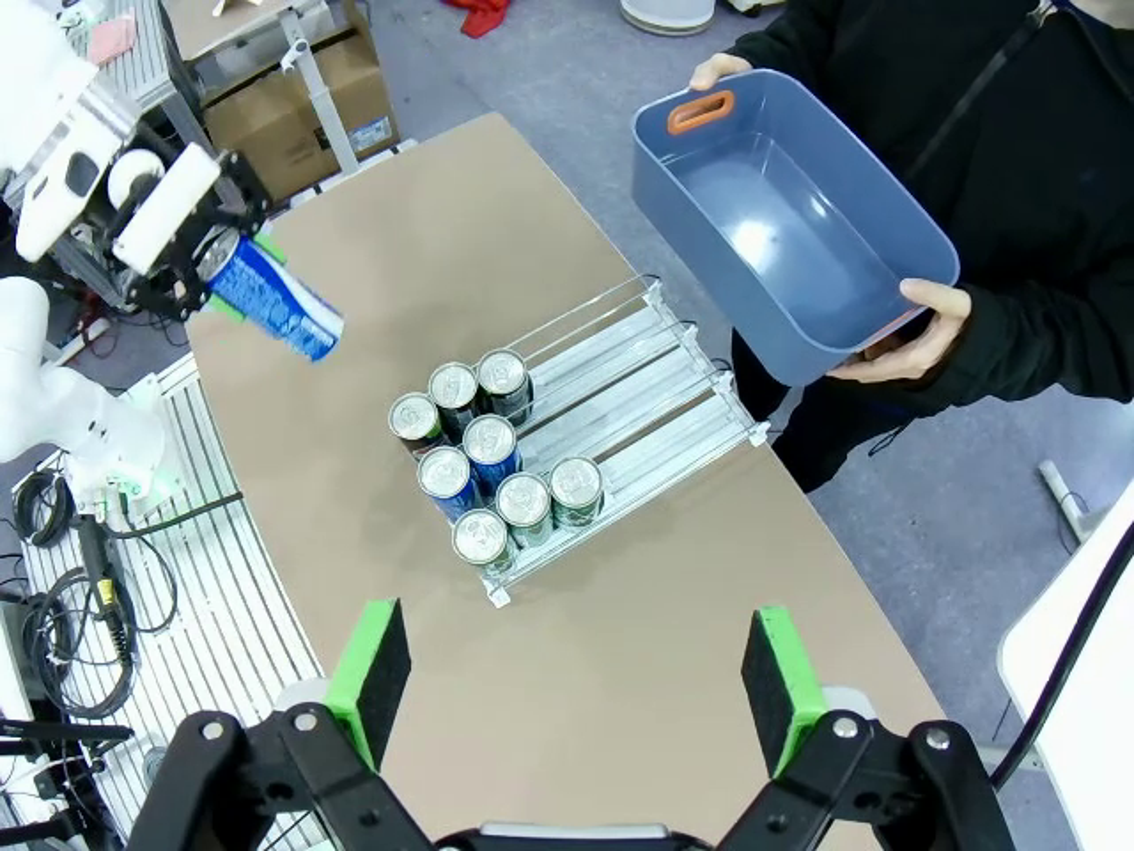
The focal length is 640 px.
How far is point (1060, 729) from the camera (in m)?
0.617
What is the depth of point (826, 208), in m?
0.584
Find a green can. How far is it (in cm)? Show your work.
Position in the image: (576, 477)
Edges: (551, 491), (603, 491)
Size in pixels = 603 - 551 = 52 px
Actual size ≈ 4.8 cm
Depth = focal length · actual size / size in pixels = 640 · 4.8 / 52 = 59.1 cm
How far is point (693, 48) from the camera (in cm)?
218.5
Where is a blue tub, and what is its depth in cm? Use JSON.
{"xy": [789, 220], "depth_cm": 58.9}
